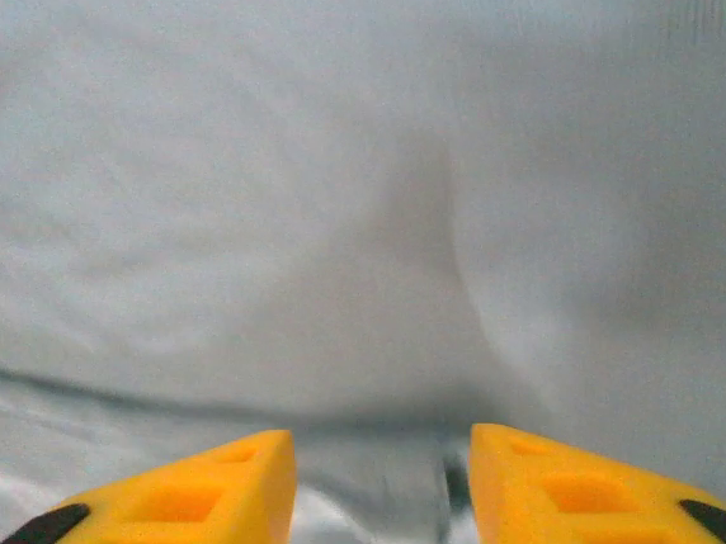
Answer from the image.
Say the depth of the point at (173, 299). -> 18.6 centimeters.
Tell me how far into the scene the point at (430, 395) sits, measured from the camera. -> 16.3 centimeters or so.
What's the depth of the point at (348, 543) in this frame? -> Estimated at 17.9 centimeters.
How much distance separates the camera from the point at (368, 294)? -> About 16.4 centimeters.
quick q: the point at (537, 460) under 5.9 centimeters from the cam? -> no
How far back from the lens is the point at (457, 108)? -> 14.8 centimeters or so.
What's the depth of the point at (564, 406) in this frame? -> Somewhere near 15.1 centimeters.
